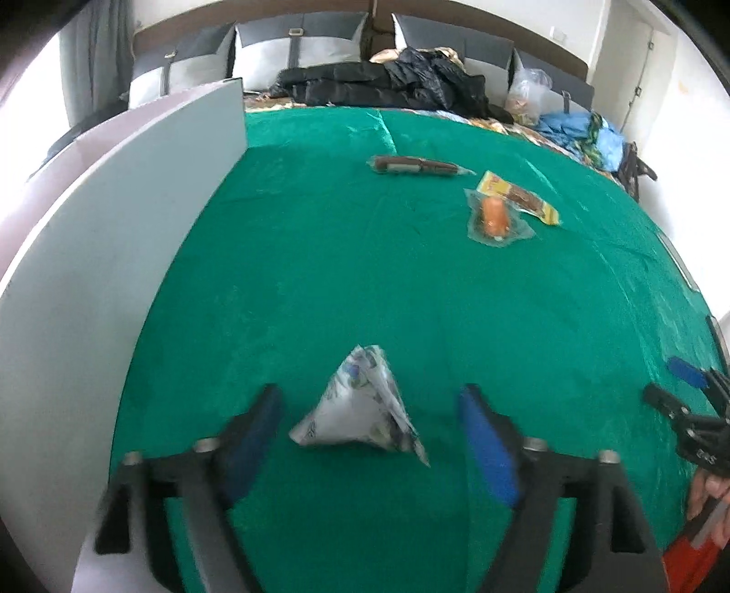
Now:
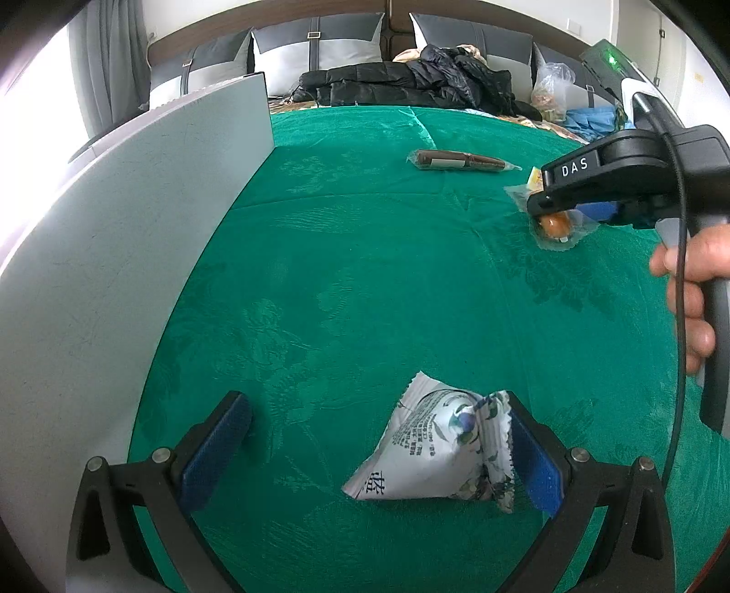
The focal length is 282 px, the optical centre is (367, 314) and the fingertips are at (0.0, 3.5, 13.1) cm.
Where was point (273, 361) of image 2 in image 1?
[239, 336]
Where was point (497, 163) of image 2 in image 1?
[451, 168]
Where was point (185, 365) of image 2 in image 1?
[167, 343]
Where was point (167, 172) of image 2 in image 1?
[153, 175]
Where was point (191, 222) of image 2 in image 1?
[172, 219]
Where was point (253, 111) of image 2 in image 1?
[230, 116]
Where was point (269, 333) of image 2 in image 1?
[236, 314]
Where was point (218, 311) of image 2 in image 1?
[193, 296]
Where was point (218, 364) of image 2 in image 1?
[194, 341]
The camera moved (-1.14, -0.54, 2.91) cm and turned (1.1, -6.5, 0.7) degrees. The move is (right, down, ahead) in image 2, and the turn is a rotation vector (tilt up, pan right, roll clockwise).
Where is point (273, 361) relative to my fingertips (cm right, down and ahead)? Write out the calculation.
In image 1: (239, 336)
Lens distortion: small
With the camera's turn undone = (239, 336) rotated by (-1.1, 6.5, -0.7) degrees = (276, 342)
Disparity in y = 342 - 361 = -19 px
Pixels from centre = 342 - 314 = 28 px
Depth = (focal length * move down - pixels from centre * move ahead) / disparity = (282 * (-0.54) - 28 * 2.91) / (-19) = (-152.28 - 81.48) / (-19) = -233.76 / (-19) = 12.3 cm
Right of the camera ~ -4.3 cm
Down from the camera ~ 2.1 cm
Offset = (right, down, depth) - fingertips = (-4.3, 2.1, 12.3) - (0.0, 3.5, 13.1) = (-4.3, -1.4, -0.8) cm
Between the fingers? maybe
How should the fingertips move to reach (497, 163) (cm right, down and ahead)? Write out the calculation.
In image 1: (451, 168)
Lens distortion: too large to triangulate
Estimated depth ~ 23.4 cm
Right of the camera ~ 13.3 cm
Down from the camera ~ -15.4 cm
Offset = (right, down, depth) - fingertips = (13.3, -15.4, 23.4) - (0.0, 3.5, 13.1) = (13.3, -18.9, 10.3) cm
Between the fingers? no
